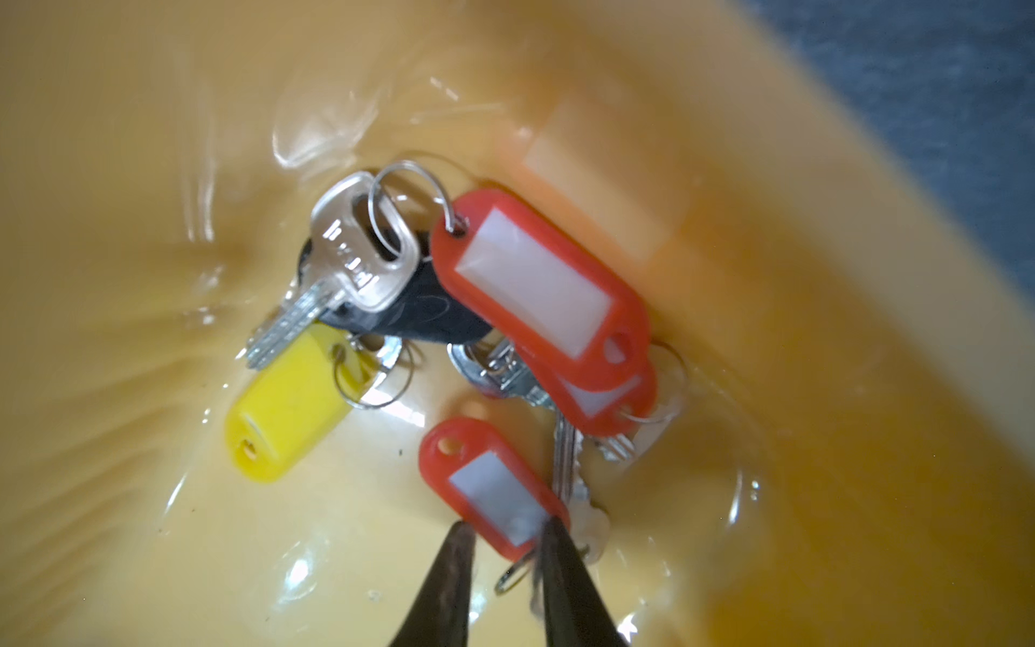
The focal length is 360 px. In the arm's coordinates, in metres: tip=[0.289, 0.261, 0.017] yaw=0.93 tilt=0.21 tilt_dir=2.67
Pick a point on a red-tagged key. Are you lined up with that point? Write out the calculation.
Red-tagged key: at (472, 468)
Where the gripper would land: (508, 528)
Error right in the picture: about -0.008 m
Error up in the picture: about 0.018 m
Picture right, in the arm's axes = (cos(yaw), sin(yaw)) = (cos(0.93), sin(0.93)) = (0.598, 0.802)
Picture up, in the arm's axes = (-sin(yaw), cos(yaw)) = (-0.802, 0.598)
Move = error right * picture right + error up * picture up = -0.008 * (0.598, 0.802) + 0.018 * (-0.802, 0.598) = (-0.019, 0.004) m
Target = tip + move = (0.289, 0.261) + (-0.019, 0.004) = (0.270, 0.265) m
Distance to move = sqrt((-0.019)^2 + 0.004^2) = 0.019 m
Lined up (within 0.02 m)? 0.019 < 0.02, so yes
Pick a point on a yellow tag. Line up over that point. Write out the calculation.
Yellow tag: at (289, 407)
Where the gripper would land: (508, 528)
Error right in the picture: about -0.055 m
Error up in the picture: about 0.030 m
Picture right, in the arm's axes = (cos(yaw), sin(yaw)) = (cos(0.93), sin(0.93)) = (0.598, 0.802)
Picture up, in the arm's axes = (-sin(yaw), cos(yaw)) = (-0.802, 0.598)
Move = error right * picture right + error up * picture up = -0.055 * (0.598, 0.802) + 0.030 * (-0.802, 0.598) = (-0.057, -0.026) m
Target = tip + move = (0.289, 0.261) + (-0.057, -0.026) = (0.232, 0.235) m
Distance to move = sqrt((-0.057)^2 + (-0.026)^2) = 0.063 m
Already lined up (within 0.02 m)? 0.063 >= 0.02, so no
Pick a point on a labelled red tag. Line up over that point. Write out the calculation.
Labelled red tag: at (591, 410)
Where the gripper would land: (508, 528)
Error right in the picture: about 0.019 m
Error up in the picture: about 0.035 m
Picture right, in the arm's axes = (cos(yaw), sin(yaw)) = (cos(0.93), sin(0.93)) = (0.598, 0.802)
Picture up, in the arm's axes = (-sin(yaw), cos(yaw)) = (-0.802, 0.598)
Move = error right * picture right + error up * picture up = 0.019 * (0.598, 0.802) + 0.035 * (-0.802, 0.598) = (-0.017, 0.036) m
Target = tip + move = (0.289, 0.261) + (-0.017, 0.036) = (0.272, 0.297) m
Distance to move = sqrt((-0.017)^2 + 0.036^2) = 0.040 m
Already lined up (within 0.02 m)? 0.040 >= 0.02, so no
